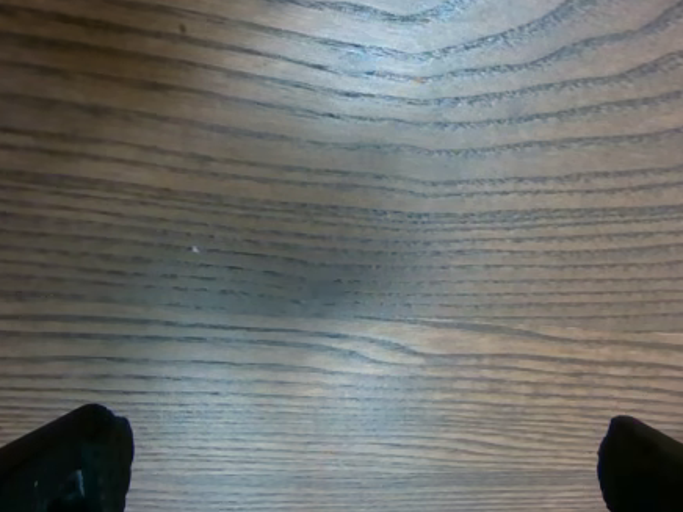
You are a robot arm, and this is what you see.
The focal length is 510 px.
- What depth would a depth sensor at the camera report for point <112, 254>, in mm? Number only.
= 157
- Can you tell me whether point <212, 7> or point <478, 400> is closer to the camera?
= point <212, 7>
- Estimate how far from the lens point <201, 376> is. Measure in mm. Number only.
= 178
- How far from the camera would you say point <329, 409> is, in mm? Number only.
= 192
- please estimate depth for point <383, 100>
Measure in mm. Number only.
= 150
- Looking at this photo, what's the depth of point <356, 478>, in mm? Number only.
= 208
